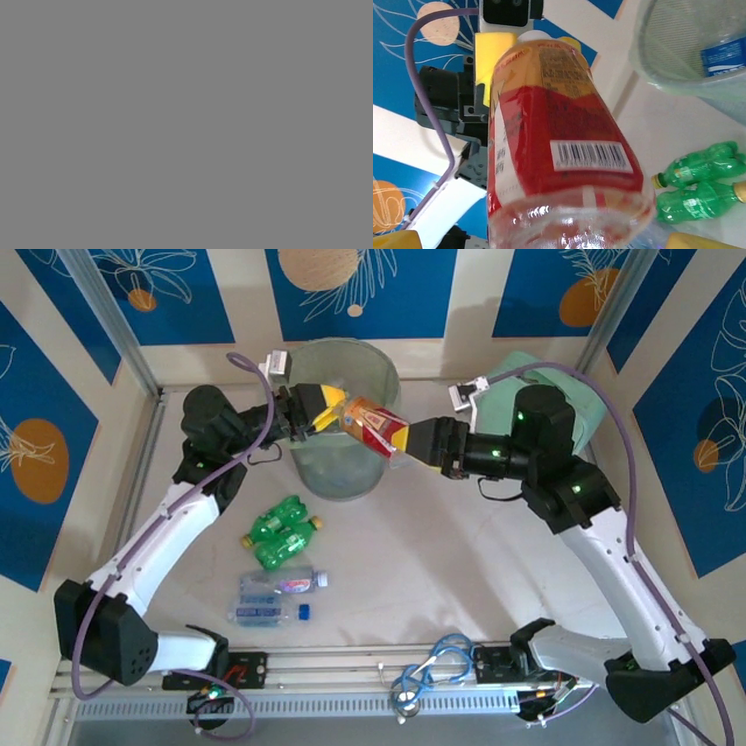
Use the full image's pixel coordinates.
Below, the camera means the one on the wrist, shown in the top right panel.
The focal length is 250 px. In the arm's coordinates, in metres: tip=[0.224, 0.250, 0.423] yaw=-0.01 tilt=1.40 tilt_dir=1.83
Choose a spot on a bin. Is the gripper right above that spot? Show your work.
Bin: at (682, 37)
Going straight down, the gripper lands at: (543, 242)
Gap right in the image ≈ 0.070 m
Gap up in the image ≈ 0.315 m
Image right, in the arm's axes = (cos(yaw), sin(yaw)) = (cos(-0.01), sin(-0.01)) = (1.000, -0.010)
Image up, in the arm's axes = (-sin(yaw), cos(yaw)) = (0.010, 1.000)
Move = gap right * image right + gap up * image up = 0.070 * (1.000, -0.010) + 0.315 * (0.010, 1.000) = (0.073, 0.314) m
New position = tip + move = (0.224, 0.250) + (0.073, 0.314) = (0.297, 0.564) m
Distance to move = sqrt(0.073^2 + 0.314^2) = 0.322 m
Lined up (within 0.02 m)? 0.322 >= 0.02, so no
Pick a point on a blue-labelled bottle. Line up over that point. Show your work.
Blue-labelled bottle: at (723, 56)
Going straight down, the gripper lands at: (543, 242)
Gap right in the image ≈ 0.083 m
Gap up in the image ≈ 0.267 m
Image right, in the arm's axes = (cos(yaw), sin(yaw)) = (cos(-0.01), sin(-0.01)) = (1.000, -0.010)
Image up, in the arm's axes = (-sin(yaw), cos(yaw)) = (0.010, 1.000)
Move = gap right * image right + gap up * image up = 0.083 * (1.000, -0.010) + 0.267 * (0.010, 1.000) = (0.086, 0.266) m
New position = tip + move = (0.224, 0.250) + (0.086, 0.266) = (0.310, 0.516) m
Distance to move = sqrt(0.086^2 + 0.266^2) = 0.280 m
Lined up already (within 0.02 m)? 0.280 >= 0.02, so no
